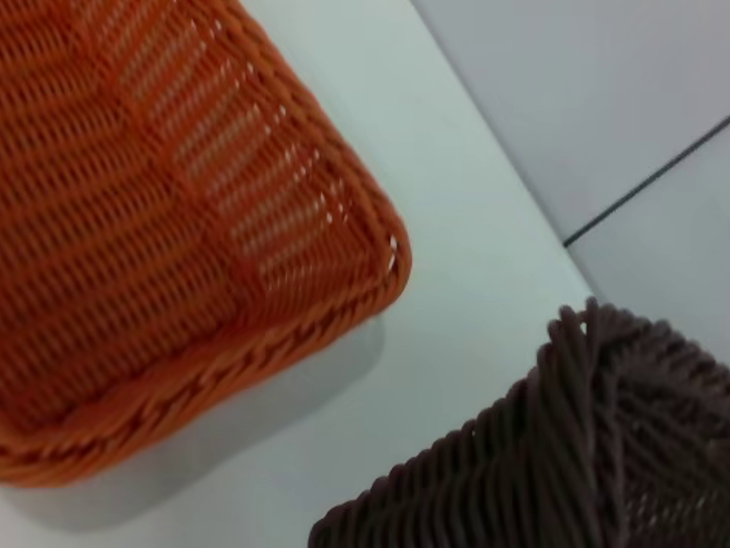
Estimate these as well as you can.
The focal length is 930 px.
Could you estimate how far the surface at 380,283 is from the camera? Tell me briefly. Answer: Around 14.7 inches.
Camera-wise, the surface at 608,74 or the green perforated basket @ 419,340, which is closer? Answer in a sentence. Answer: I can't see the green perforated basket here.
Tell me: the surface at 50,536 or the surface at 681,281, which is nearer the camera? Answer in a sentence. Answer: I'd say the surface at 50,536.
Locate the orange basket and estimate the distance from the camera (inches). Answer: 54,189, 16.1 inches
